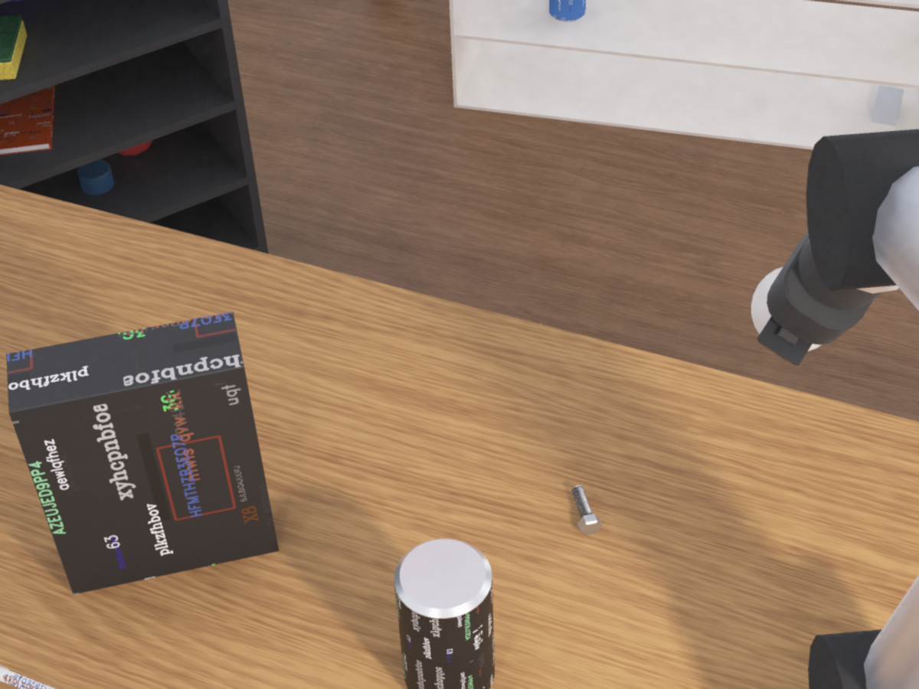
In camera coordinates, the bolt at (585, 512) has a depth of 1.202 m.
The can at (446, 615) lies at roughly 1.008 m from the camera.
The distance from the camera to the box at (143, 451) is 1.087 m.
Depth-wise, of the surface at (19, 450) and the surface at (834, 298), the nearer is the surface at (834, 298).
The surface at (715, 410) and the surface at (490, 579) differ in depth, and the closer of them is the surface at (490, 579).
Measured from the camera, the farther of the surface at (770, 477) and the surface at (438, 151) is the surface at (438, 151).
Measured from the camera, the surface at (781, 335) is 1.087 m away.
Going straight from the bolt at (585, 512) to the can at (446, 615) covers 0.227 m.
